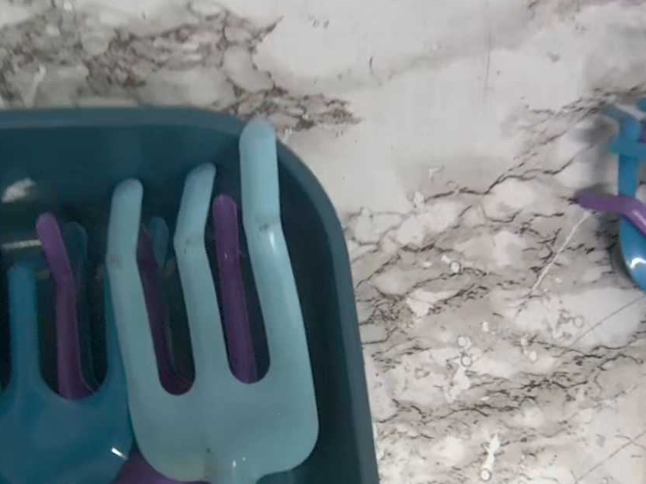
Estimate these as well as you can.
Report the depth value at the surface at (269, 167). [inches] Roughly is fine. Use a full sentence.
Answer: The scene depth at the surface at (269, 167) is 6in.
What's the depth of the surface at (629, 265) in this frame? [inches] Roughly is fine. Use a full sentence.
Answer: The distance between the lens and the surface at (629, 265) is 10in.
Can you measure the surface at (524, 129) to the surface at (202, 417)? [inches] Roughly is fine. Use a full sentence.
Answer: In the real scene, the surface at (524, 129) and the surface at (202, 417) are separated by 8in, point to point.
